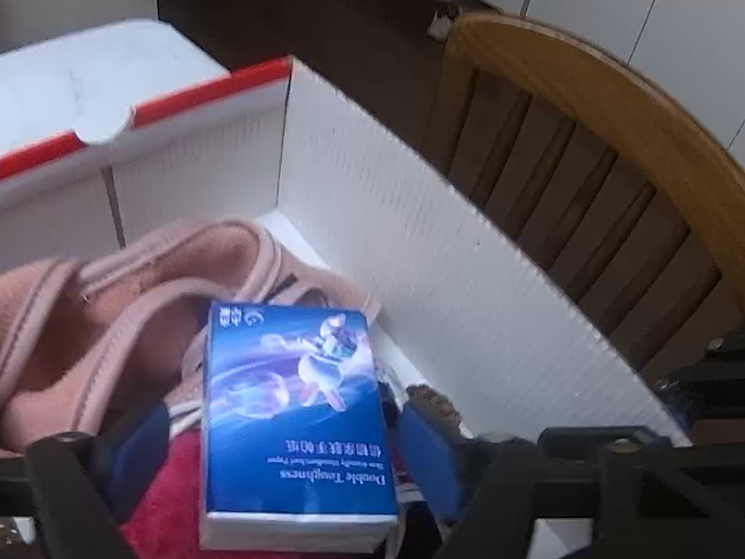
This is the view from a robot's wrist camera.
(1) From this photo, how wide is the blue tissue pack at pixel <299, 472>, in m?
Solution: approximately 0.051m
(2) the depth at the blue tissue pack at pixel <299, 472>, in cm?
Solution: approximately 14.5cm
